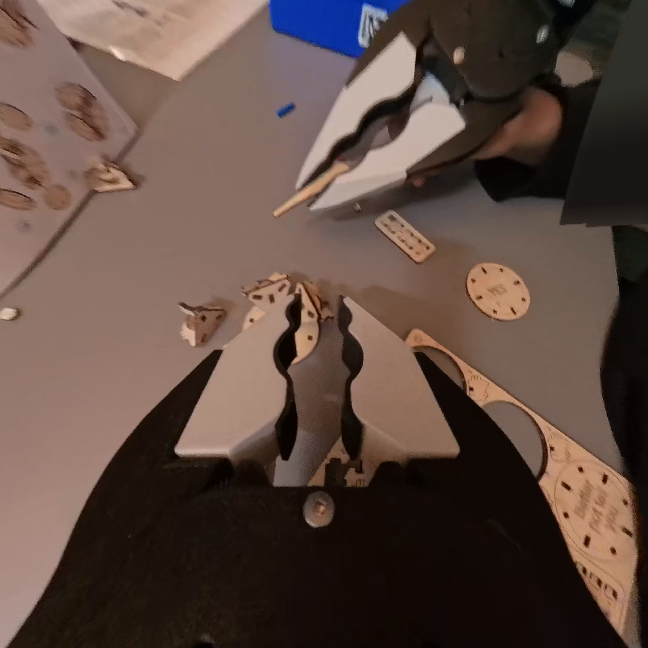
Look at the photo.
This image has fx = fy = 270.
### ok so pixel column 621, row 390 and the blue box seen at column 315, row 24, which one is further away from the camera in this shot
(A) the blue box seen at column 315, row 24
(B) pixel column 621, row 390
(A)

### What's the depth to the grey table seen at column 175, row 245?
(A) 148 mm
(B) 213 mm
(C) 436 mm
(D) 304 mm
(B)

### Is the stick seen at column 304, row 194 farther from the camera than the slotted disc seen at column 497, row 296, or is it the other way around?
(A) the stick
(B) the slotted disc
(B)

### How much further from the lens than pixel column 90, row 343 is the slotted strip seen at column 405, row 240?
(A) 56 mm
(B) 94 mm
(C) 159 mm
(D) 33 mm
(A)

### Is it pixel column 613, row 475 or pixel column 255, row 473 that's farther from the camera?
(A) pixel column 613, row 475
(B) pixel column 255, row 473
(A)

